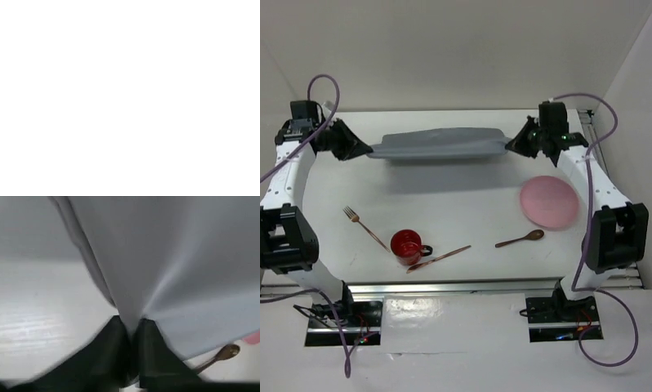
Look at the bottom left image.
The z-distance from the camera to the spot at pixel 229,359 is 707 mm.
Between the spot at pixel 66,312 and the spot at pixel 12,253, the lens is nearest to the spot at pixel 12,253.
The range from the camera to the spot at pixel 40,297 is 358 mm.
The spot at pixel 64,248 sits 357 mm from the camera.
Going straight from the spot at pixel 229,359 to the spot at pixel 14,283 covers 510 mm.
